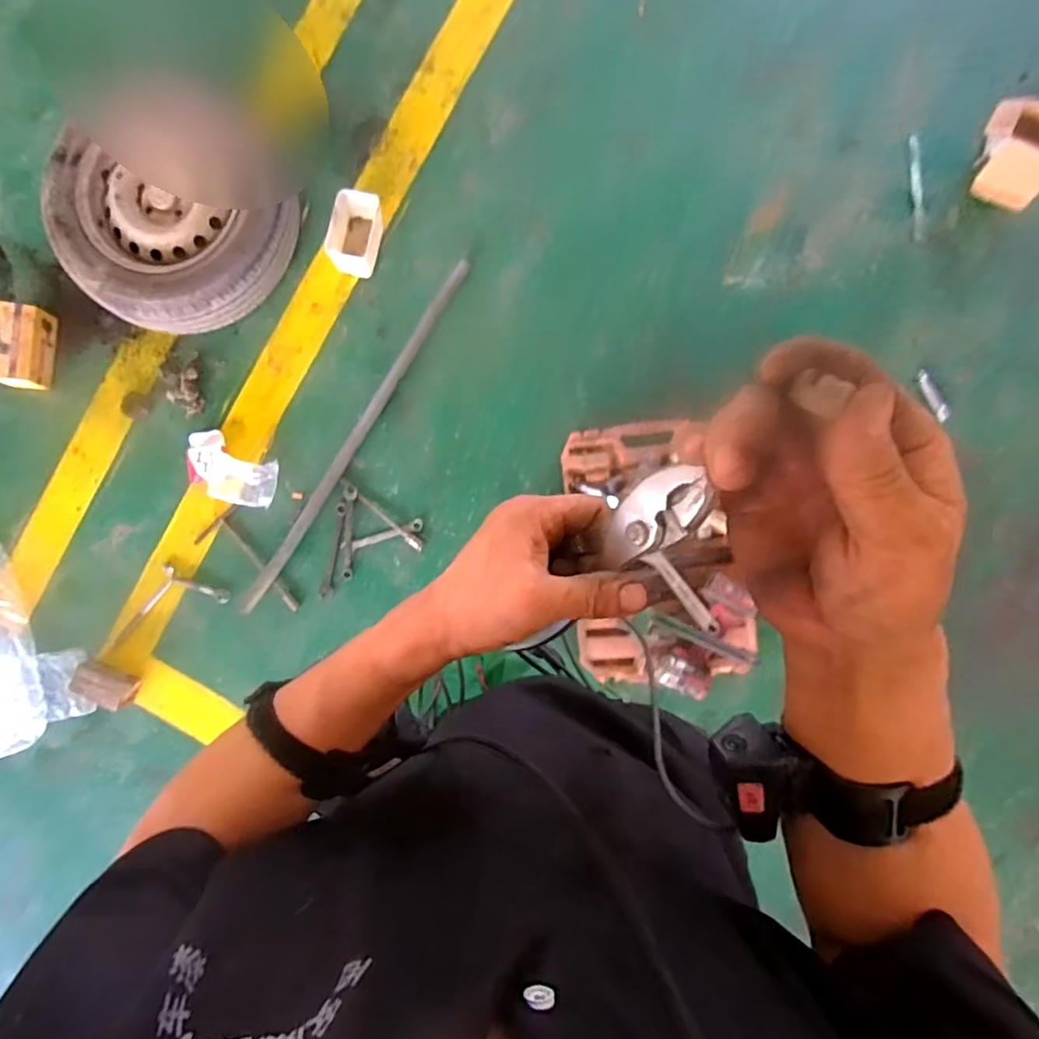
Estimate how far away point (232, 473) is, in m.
1.404
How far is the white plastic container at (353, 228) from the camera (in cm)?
141.8
